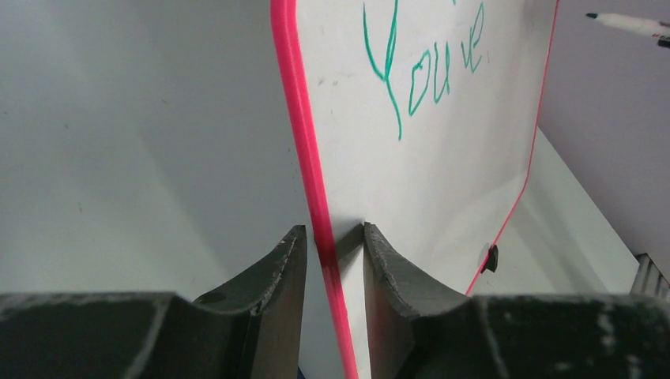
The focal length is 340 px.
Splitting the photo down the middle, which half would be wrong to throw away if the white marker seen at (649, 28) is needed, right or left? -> right
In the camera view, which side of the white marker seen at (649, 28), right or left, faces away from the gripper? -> right
